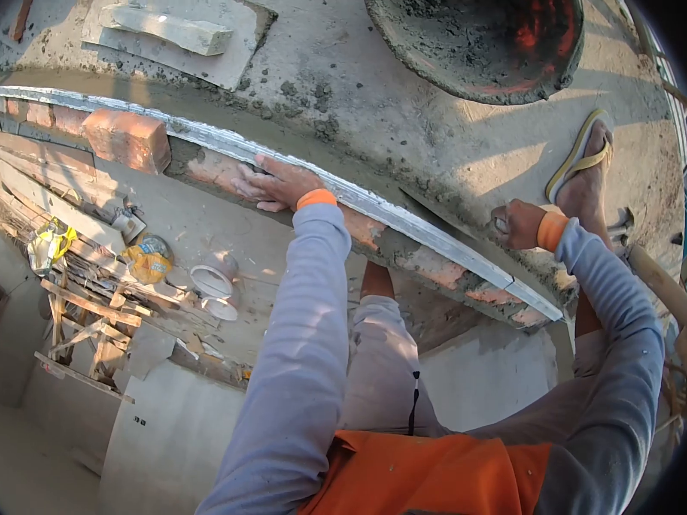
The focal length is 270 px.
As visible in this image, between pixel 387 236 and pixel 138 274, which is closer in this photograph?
pixel 387 236

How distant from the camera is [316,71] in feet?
1.109

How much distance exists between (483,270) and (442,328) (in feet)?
2.742

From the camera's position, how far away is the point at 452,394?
93.0cm

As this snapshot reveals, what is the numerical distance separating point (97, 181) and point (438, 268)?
5.315 ft

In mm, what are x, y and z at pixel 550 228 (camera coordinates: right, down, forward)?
(312, -44, 303)

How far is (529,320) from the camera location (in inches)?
25.90

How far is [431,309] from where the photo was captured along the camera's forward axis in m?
1.351

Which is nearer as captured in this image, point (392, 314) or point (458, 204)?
point (458, 204)

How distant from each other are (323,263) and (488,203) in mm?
390

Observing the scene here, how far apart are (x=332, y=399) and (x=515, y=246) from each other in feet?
1.146

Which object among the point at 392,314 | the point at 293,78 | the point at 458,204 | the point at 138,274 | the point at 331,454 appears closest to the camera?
the point at 331,454

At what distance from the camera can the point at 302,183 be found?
0.353m

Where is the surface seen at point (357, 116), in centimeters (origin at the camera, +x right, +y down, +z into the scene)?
(2.7, -23.3, 39.3)

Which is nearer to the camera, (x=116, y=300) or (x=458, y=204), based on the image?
(x=458, y=204)

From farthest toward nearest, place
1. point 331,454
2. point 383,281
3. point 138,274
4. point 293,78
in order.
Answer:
1. point 138,274
2. point 383,281
3. point 293,78
4. point 331,454

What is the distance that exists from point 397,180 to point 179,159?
40.3cm

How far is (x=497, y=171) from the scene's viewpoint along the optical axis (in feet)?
1.406

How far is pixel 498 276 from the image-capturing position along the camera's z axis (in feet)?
1.635

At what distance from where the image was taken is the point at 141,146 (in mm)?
295

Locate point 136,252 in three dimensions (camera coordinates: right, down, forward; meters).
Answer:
(-1.032, -0.028, 1.026)

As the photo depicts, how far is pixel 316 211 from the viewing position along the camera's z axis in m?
0.343

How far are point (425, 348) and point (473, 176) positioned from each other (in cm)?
101.8
